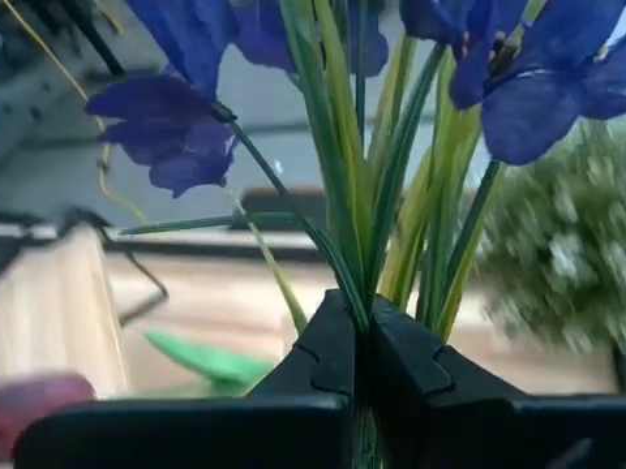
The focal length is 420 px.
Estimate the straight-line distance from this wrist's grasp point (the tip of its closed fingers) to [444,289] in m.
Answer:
0.029

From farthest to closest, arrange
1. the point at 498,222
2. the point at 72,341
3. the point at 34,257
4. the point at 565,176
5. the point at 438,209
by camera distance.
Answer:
the point at 34,257, the point at 72,341, the point at 498,222, the point at 565,176, the point at 438,209

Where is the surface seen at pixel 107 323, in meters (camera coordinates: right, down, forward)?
(-0.178, 0.078, 0.369)

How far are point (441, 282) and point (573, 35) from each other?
0.068 metres

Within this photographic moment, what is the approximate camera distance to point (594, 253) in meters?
0.233

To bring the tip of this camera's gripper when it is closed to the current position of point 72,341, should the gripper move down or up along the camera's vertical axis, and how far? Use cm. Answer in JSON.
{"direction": "down", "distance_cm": 7.4}

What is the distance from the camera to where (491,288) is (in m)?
0.295

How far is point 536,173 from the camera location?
26.5 cm

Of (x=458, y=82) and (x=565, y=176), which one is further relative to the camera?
(x=565, y=176)

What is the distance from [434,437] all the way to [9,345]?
448 mm

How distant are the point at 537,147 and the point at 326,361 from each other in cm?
6.9

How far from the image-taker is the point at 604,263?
230mm

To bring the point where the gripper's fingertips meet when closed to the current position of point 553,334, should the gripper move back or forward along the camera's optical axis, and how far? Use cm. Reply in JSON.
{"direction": "forward", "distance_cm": 15.1}

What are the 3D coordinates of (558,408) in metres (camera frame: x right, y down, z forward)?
(0.020, 0.014, 0.034)

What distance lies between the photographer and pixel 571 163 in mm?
252

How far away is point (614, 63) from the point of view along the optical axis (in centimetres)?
8.9

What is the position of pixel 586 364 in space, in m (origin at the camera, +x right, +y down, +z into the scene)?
(0.243, 0.115, 0.364)

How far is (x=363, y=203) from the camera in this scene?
0.101m

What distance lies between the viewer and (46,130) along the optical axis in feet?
9.732

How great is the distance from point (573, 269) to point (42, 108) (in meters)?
3.827

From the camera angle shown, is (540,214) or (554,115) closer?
(554,115)

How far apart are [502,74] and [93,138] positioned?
303.5 cm

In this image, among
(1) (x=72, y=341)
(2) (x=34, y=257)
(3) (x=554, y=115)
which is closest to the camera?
(3) (x=554, y=115)

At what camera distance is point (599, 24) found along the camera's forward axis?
0.280 feet

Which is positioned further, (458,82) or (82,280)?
(82,280)

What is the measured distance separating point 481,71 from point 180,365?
0.473 m

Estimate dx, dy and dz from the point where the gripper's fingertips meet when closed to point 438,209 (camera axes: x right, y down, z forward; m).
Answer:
(0.022, -0.026, 0.009)
